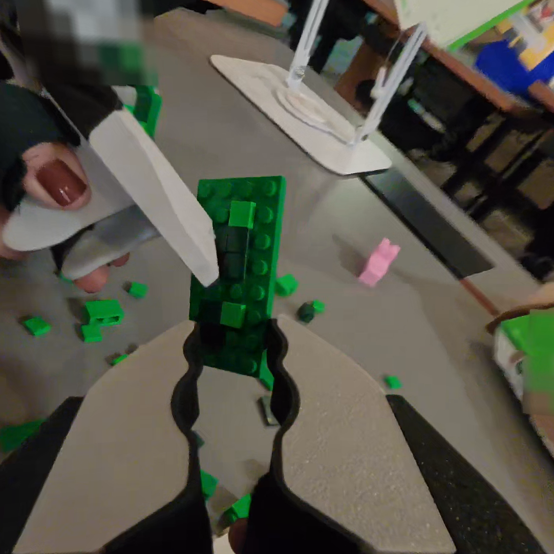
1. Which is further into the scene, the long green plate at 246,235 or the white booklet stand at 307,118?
white booklet stand
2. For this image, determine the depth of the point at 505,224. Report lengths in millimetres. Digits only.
3423
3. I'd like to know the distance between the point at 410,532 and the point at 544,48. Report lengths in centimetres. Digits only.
43.8
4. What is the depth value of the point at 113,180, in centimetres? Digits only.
13.6
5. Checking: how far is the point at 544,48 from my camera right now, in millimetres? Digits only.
394
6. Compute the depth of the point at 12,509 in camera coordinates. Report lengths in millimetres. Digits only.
59
